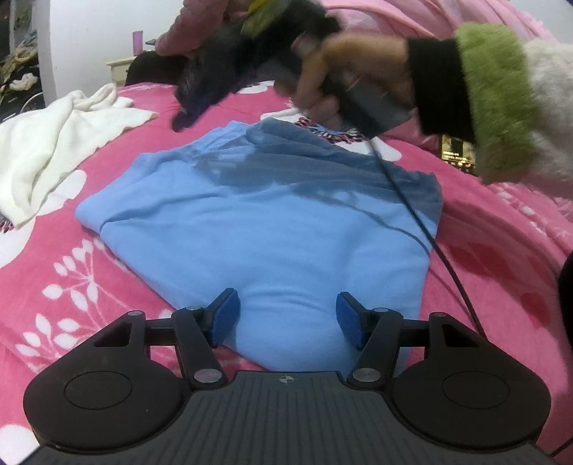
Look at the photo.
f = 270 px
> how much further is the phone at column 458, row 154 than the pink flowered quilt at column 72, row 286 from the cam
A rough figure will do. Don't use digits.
twenty centimetres
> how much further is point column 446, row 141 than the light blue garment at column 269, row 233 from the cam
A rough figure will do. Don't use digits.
fifteen centimetres
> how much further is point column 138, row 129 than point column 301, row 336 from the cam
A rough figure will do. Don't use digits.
twenty-two centimetres
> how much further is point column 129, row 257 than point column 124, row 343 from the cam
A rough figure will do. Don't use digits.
eight centimetres
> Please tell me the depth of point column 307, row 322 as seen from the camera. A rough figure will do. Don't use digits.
fourteen centimetres
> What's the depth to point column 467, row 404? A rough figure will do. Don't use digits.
four centimetres
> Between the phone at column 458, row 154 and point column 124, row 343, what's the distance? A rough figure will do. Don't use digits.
forty-five centimetres
